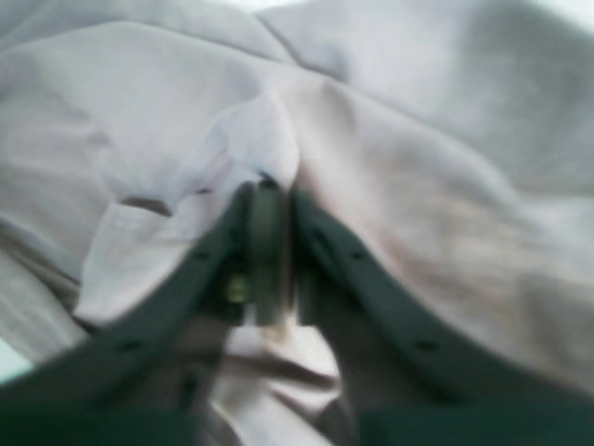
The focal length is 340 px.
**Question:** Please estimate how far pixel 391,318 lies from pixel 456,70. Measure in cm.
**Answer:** 12.8

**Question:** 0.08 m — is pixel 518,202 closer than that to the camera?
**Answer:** no

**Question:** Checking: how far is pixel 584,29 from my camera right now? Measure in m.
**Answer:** 0.139

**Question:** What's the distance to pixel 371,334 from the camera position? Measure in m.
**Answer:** 0.064

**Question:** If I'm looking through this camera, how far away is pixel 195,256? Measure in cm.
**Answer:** 8.2

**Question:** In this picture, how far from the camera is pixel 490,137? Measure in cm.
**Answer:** 13.7

